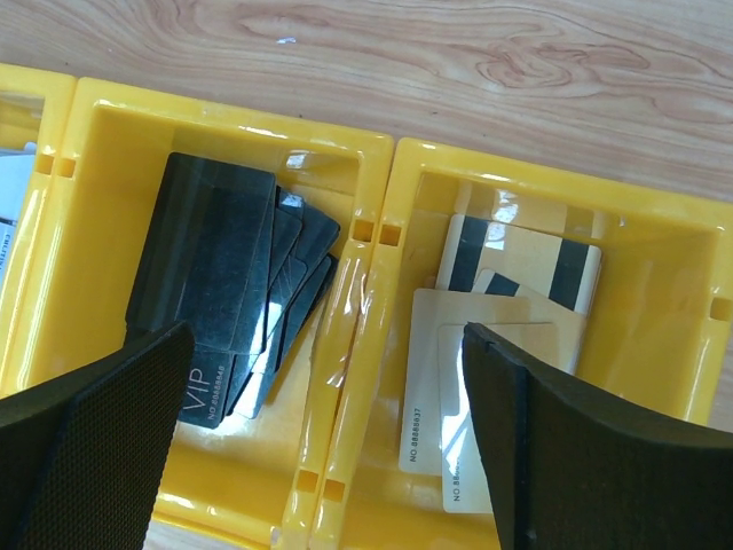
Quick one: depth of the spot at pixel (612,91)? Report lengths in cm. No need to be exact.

Approximately 24 centimetres.

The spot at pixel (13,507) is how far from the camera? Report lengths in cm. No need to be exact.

About 7 centimetres from the camera.

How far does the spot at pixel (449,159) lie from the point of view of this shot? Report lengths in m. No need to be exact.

Around 0.17 metres.

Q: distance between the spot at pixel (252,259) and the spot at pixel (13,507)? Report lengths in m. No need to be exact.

Close to 0.16 metres.

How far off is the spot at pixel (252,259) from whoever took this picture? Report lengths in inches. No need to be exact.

The spot at pixel (252,259) sits about 9 inches away.

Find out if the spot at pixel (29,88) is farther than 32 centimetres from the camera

no

